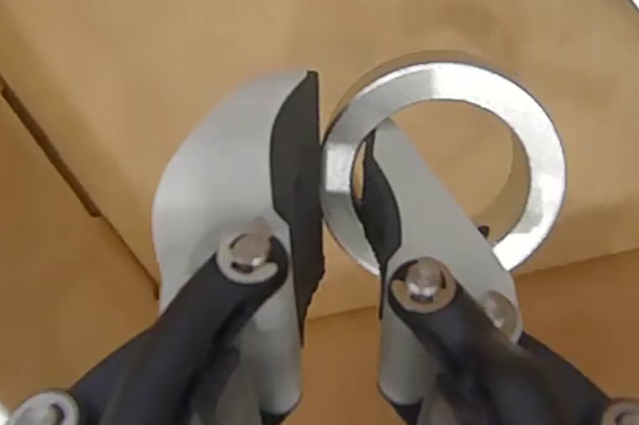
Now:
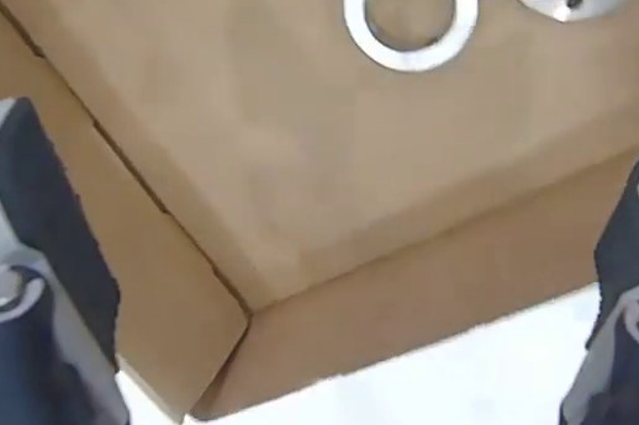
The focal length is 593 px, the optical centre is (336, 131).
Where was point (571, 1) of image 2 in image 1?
out of view
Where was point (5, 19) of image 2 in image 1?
out of view
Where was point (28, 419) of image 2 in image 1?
on the gripper
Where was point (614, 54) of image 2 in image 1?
out of view
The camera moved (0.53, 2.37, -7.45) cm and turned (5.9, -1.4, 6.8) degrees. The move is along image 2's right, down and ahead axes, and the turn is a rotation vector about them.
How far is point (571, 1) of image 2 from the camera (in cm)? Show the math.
Match in image 1: out of view, so can't triangulate
Depth ≈ 21.9 cm
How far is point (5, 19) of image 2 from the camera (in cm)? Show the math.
Match in image 1: out of view, so can't triangulate
Depth ≈ 26.2 cm
